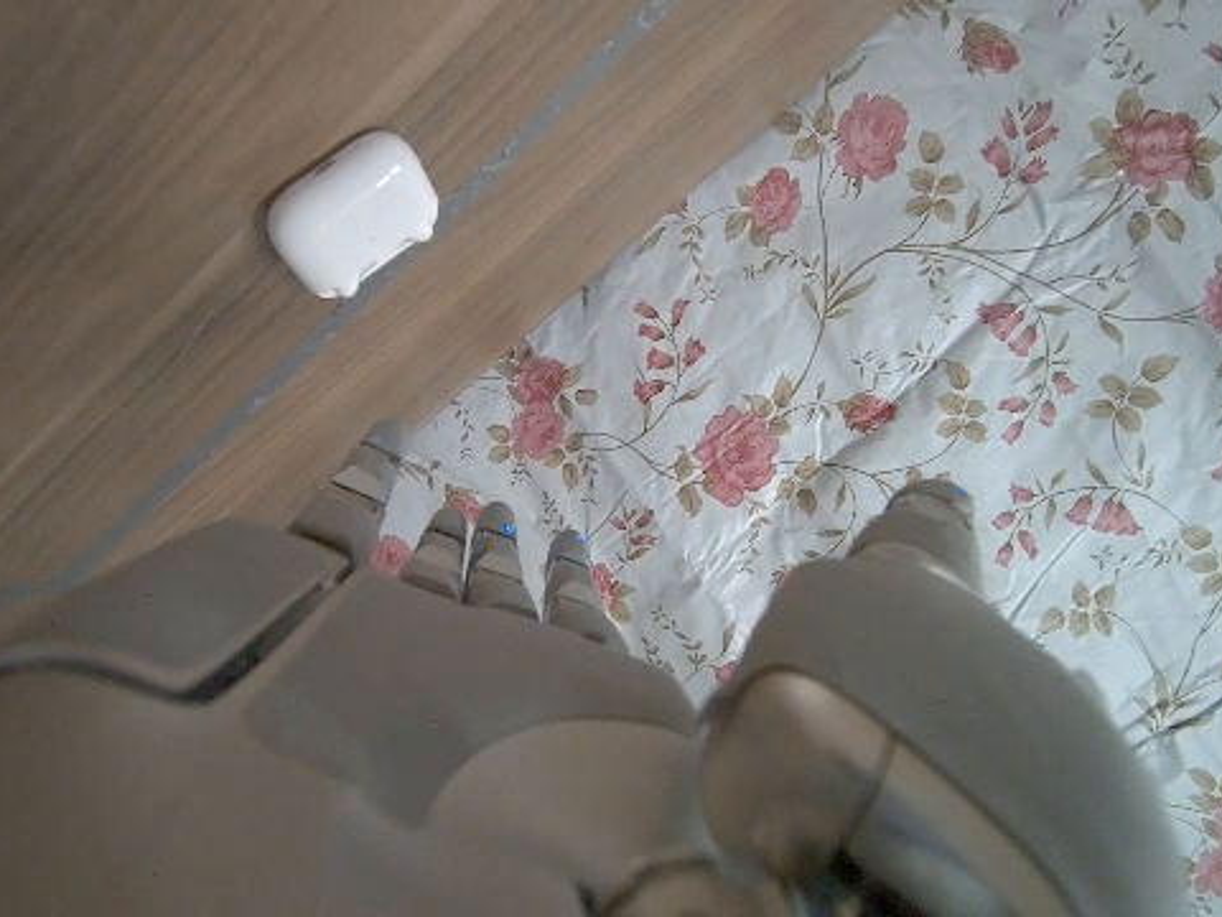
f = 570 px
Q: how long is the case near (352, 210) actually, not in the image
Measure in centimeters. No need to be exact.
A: 6 cm
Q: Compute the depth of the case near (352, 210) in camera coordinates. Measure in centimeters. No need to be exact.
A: 20 cm
